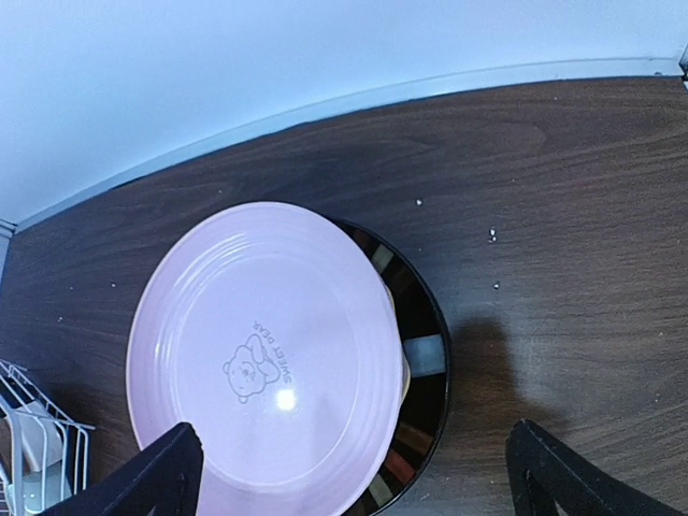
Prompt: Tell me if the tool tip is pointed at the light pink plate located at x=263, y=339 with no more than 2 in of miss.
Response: no

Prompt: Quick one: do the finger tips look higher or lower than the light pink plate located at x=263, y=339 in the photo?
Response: lower

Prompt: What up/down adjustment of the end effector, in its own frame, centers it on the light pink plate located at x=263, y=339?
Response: 1.7 in down

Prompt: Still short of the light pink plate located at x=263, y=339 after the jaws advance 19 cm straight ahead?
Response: no

